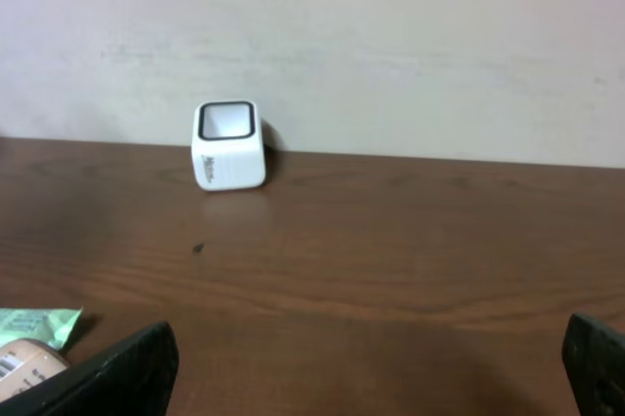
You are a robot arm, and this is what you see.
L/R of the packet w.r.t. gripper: Left
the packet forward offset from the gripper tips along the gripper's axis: 5.6 in
